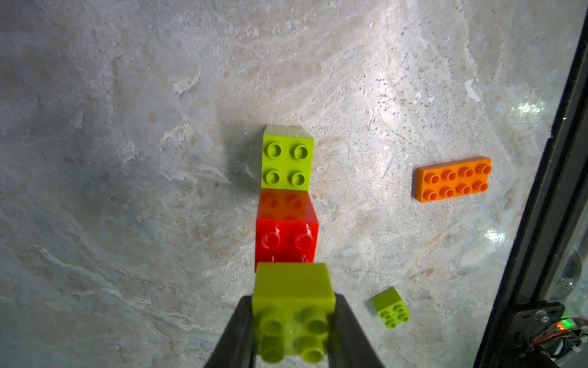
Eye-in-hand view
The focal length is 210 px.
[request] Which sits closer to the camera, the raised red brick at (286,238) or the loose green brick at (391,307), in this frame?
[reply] raised red brick
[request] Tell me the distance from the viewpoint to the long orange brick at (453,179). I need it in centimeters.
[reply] 19.5
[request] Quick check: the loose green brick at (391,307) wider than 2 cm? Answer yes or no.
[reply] yes
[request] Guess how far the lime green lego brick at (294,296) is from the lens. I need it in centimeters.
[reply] 7.8
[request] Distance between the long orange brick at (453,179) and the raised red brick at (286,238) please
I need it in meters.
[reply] 0.180
